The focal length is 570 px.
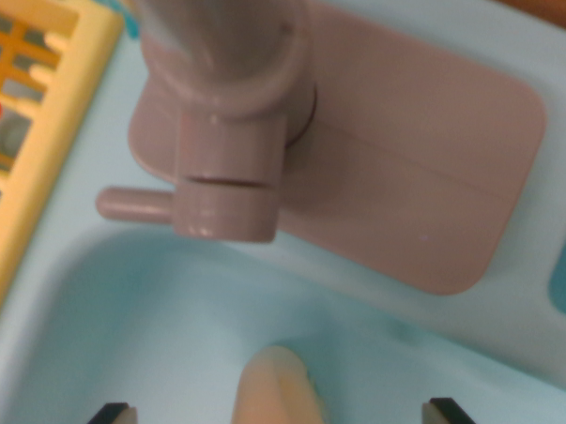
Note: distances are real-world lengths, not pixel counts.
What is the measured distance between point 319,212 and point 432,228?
0.024 metres

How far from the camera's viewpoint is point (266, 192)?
93 mm

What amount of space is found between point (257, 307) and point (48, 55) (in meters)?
0.107

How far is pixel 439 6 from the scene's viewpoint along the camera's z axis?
0.140 metres

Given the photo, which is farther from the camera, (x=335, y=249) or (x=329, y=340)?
(x=329, y=340)

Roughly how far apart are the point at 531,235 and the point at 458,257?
0.96 inches

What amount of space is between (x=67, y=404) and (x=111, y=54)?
0.109 meters

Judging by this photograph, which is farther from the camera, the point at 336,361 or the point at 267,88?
the point at 336,361

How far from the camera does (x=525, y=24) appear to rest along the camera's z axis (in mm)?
139

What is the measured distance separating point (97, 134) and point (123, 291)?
0.199ft

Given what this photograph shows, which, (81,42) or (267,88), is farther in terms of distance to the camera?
(81,42)

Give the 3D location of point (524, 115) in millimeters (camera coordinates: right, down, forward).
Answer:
(50, -20, 121)

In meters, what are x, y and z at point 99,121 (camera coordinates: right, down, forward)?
(-0.045, -0.022, 0.140)

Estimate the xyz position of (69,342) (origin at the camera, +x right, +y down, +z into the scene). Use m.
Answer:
(-0.060, 0.037, 0.163)

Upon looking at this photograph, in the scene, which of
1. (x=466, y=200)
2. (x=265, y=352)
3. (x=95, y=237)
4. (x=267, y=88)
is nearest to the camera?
(x=267, y=88)

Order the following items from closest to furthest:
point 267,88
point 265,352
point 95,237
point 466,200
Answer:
point 267,88 → point 466,200 → point 95,237 → point 265,352

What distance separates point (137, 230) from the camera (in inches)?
5.80

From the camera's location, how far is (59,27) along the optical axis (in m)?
0.162

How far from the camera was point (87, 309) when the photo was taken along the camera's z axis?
6.44 inches

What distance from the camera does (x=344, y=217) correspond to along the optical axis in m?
0.122

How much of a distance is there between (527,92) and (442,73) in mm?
18

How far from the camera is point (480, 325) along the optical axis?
0.132 metres

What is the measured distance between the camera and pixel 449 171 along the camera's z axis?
121mm
